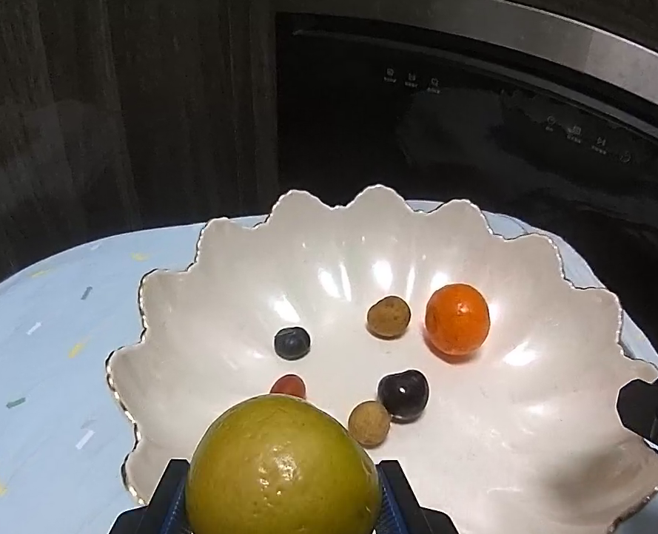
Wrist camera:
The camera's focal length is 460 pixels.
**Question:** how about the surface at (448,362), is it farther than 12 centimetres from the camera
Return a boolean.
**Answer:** true

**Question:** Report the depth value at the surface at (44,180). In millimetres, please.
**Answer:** 419 millimetres

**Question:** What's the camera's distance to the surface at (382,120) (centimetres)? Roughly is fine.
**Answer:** 54 centimetres

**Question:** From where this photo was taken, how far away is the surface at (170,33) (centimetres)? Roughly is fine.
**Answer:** 48 centimetres

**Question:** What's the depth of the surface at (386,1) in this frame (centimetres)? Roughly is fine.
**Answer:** 45 centimetres

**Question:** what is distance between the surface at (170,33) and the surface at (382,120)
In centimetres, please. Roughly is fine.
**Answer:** 28 centimetres

